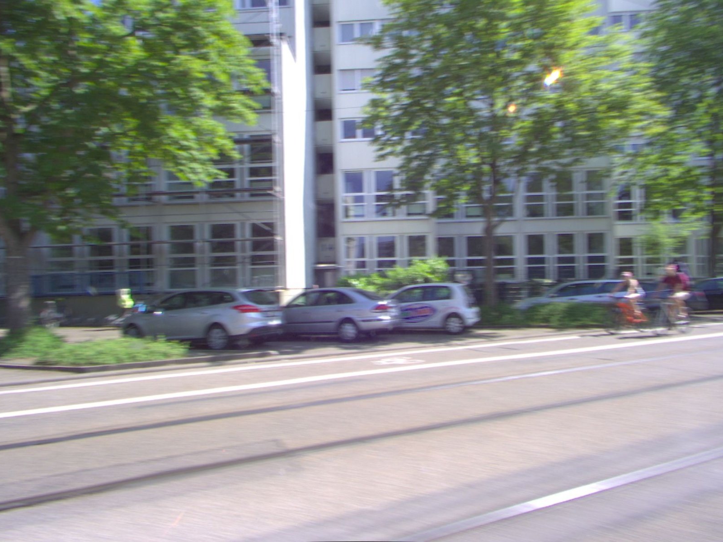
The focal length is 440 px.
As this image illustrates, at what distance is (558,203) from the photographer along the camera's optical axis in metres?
27.2

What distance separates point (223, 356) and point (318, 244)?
18.4m

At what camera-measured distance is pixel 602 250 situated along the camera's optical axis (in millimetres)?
28048

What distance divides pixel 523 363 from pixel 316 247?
65.8 ft

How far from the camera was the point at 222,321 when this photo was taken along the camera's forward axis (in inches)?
399

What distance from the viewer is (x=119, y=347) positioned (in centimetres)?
883

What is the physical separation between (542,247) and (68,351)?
97.3 feet

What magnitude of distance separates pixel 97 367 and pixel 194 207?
12458mm

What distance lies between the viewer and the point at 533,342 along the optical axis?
11.2 metres

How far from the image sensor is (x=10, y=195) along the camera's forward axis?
31.9ft

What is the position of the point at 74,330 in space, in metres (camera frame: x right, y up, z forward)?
(-10.07, -2.00, 15.51)

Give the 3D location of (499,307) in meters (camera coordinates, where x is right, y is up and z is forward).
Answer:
(4.74, -1.21, 15.32)

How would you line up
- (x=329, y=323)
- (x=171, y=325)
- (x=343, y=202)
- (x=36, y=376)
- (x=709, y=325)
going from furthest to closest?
1. (x=343, y=202)
2. (x=709, y=325)
3. (x=329, y=323)
4. (x=171, y=325)
5. (x=36, y=376)

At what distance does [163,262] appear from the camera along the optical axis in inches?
763

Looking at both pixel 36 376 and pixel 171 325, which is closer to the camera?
pixel 36 376

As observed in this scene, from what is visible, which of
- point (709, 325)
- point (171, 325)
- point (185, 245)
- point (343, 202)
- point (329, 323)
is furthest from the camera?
point (343, 202)

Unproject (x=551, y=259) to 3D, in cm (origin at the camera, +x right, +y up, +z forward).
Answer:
(1164, 68, 2722)

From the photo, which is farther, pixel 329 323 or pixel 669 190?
pixel 669 190

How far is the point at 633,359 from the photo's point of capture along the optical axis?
321 inches

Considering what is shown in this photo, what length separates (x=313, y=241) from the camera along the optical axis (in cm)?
2606

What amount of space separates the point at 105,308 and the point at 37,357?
10.1 meters

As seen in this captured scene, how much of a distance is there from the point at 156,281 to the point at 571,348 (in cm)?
1671
